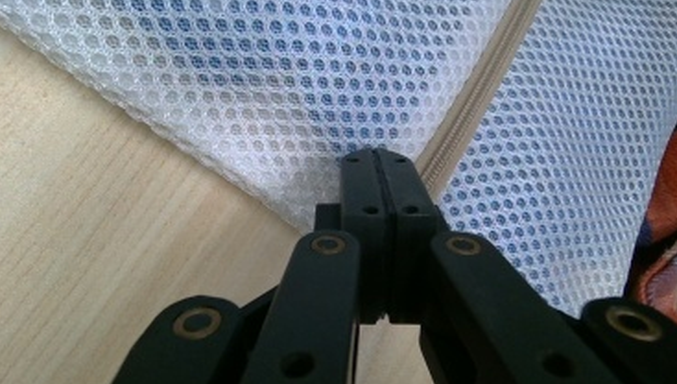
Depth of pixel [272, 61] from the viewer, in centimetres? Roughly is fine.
10 cm
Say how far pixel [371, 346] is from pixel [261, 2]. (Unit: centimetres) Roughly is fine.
10 cm
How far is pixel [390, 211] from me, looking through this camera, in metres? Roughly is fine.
0.08 m
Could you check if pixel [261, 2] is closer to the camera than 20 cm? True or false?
true
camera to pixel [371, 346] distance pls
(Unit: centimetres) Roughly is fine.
11 cm
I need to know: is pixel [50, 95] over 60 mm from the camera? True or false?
true
